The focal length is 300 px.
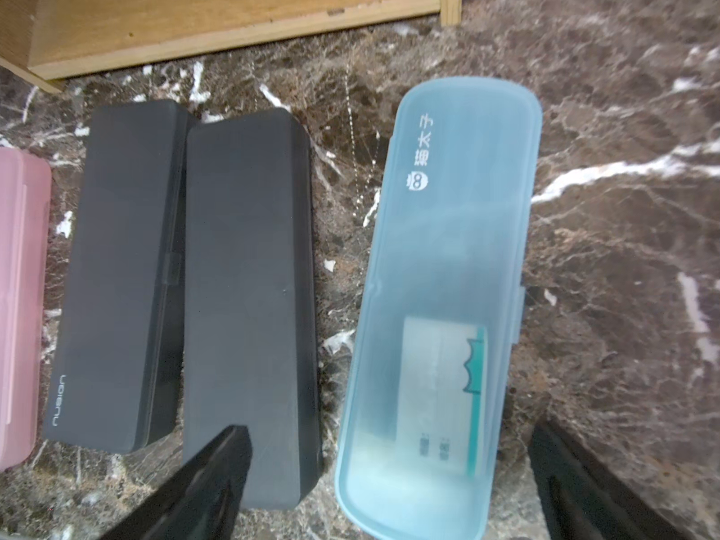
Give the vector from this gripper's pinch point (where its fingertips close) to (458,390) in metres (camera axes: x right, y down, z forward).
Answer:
(0.039, 0.002, 0.046)

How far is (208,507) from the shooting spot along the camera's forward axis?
0.276ft

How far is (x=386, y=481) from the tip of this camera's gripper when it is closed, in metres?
0.07

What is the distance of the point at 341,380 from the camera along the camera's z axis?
174 mm

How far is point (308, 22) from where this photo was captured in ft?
0.62

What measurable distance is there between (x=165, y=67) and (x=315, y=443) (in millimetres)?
270

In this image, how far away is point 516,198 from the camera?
0.466 feet

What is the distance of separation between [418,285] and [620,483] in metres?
0.10

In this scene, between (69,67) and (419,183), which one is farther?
(69,67)

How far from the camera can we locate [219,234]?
0.18m

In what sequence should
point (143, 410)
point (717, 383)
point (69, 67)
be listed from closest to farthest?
1. point (717, 383)
2. point (143, 410)
3. point (69, 67)

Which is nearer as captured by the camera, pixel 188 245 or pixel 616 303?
pixel 616 303

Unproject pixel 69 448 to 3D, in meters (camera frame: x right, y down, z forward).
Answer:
(-0.196, 0.114, 0.223)

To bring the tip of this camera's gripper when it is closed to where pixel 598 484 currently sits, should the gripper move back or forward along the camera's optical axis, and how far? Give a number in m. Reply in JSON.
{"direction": "back", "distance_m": 0.031}

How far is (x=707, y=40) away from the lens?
0.458 ft

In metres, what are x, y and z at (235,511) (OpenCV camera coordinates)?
(-0.037, 0.067, 0.094)

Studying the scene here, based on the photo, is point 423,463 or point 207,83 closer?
point 423,463

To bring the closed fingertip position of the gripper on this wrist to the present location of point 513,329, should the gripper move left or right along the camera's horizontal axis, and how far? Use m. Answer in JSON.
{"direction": "right", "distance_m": 0.064}

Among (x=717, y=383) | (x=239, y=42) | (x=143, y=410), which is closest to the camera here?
(x=717, y=383)

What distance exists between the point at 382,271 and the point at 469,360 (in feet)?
0.19

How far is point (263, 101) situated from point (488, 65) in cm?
14.5

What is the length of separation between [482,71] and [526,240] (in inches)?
3.77

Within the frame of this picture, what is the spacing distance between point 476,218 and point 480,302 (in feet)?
0.13

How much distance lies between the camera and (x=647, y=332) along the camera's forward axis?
134 mm

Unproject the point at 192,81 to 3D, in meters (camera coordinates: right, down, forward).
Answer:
(-0.120, -0.128, 0.231)

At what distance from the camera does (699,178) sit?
0.13 m

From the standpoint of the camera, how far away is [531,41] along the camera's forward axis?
0.17 metres
